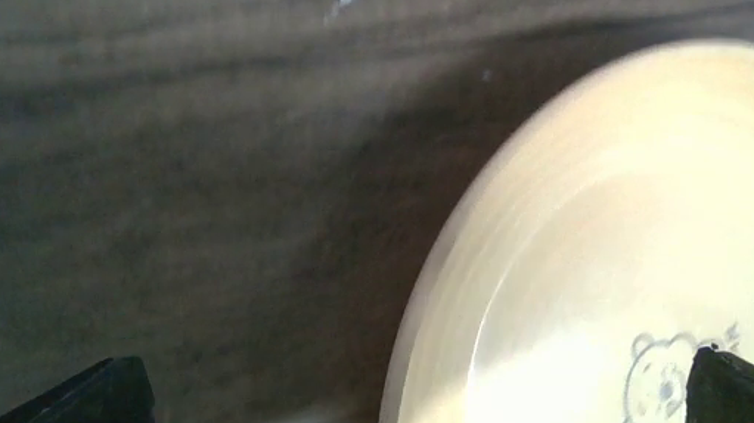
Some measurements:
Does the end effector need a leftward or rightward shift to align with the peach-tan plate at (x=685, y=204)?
Hmm, right.

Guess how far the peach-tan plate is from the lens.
It's roughly 166 mm from the lens.

